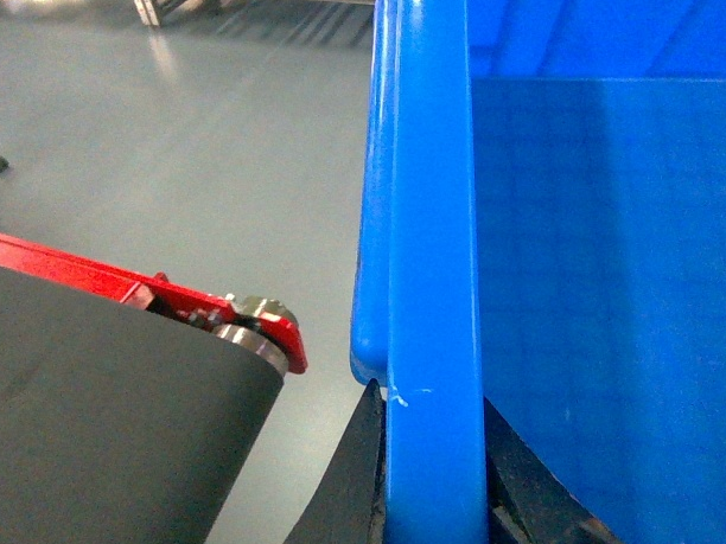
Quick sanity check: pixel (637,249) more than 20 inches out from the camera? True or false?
false

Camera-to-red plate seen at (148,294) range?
about 18.0 inches

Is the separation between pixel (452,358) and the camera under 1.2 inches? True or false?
false

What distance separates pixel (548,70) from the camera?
about 11.2 inches

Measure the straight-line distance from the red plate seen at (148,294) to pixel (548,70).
about 15.1 inches

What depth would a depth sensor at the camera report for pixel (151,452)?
about 14.2 inches

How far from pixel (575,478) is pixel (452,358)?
about 4.9 inches

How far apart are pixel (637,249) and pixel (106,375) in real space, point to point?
about 15.7 inches

